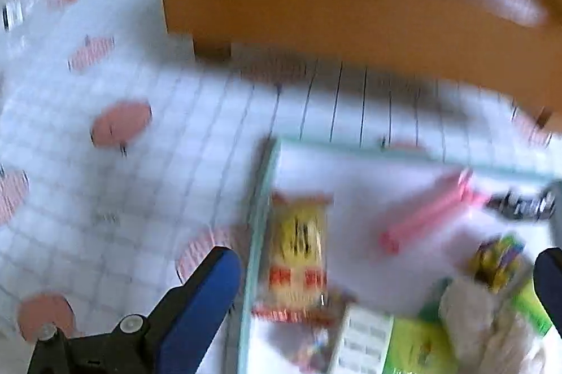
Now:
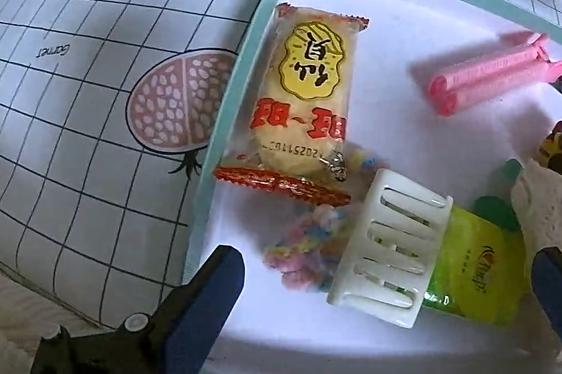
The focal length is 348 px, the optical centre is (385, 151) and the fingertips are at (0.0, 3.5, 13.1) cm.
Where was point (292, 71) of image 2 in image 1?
[289, 247]
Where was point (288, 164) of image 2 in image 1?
[294, 305]
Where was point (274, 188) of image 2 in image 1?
[288, 319]
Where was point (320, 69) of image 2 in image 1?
[305, 243]
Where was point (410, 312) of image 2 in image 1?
out of view
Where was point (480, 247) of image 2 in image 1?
[421, 341]
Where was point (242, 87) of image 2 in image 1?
[258, 257]
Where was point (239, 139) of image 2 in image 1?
[262, 291]
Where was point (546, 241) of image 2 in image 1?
[462, 333]
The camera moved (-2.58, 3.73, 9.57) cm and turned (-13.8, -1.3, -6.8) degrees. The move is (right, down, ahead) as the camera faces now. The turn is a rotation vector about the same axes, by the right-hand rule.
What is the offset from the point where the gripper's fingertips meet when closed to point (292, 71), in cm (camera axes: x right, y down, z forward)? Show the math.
Match in image 1: (289, 247)
Lens distortion: too large to triangulate
Depth by eye ≈ 14.7 cm
Right of the camera ≈ -4.1 cm
Down from the camera ≈ -3.5 cm
Offset = (right, down, depth) − fingertips = (-4.1, -3.5, 14.7) − (0.0, 3.5, 13.1) = (-4.1, -7.0, 1.6) cm
If I closed now, would that point be between the fingertips? no
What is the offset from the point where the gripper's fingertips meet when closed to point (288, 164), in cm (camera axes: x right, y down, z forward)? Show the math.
Match in image 1: (294, 305)
Lens distortion: too large to triangulate
Depth by eye ≈ 13.7 cm
Right of the camera = (x − centre x) × depth ÷ focal length = (288 − 385) × 13.7 ÷ 348 = -3.8 cm
Down from the camera = (y − centre y) × depth ÷ focal length = (164 − 151) × 13.7 ÷ 348 = 0.5 cm
Offset = (right, down, depth) − fingertips = (-3.8, 0.5, 13.7) − (0.0, 3.5, 13.1) = (-3.8, -3.0, 0.6) cm
If I closed now, would that point be between the fingertips? no
